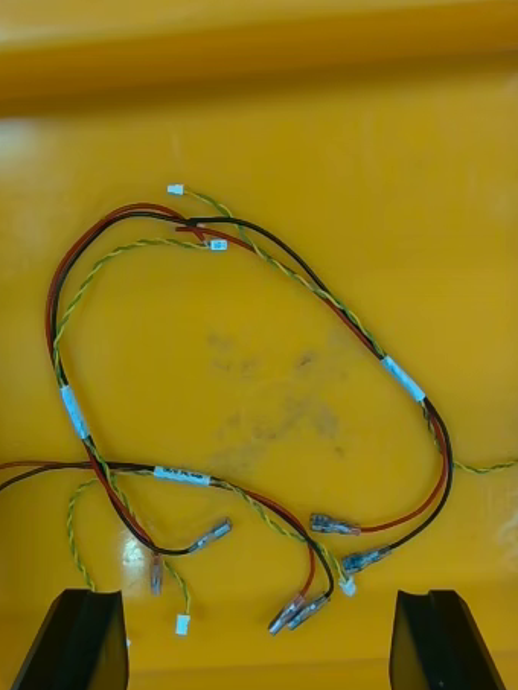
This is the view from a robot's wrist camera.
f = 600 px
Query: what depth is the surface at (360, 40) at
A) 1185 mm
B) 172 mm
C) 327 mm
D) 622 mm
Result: B)
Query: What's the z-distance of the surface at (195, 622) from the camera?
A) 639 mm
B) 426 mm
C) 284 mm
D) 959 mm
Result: C)
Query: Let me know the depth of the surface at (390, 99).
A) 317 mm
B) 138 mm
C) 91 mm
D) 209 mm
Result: D)
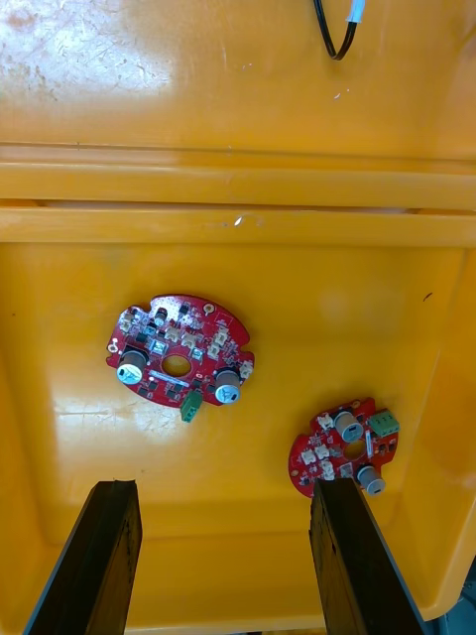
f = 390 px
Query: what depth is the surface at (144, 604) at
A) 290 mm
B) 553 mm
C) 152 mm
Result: A)
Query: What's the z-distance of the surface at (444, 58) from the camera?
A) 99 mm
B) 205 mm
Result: B)
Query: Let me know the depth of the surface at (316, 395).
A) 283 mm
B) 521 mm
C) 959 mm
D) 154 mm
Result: A)
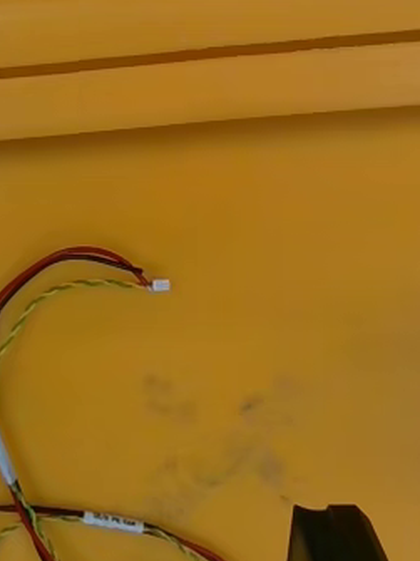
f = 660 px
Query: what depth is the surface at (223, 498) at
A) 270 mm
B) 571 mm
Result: A)
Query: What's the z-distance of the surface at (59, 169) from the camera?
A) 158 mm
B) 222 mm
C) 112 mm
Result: B)
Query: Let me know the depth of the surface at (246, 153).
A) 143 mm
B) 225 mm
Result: B)
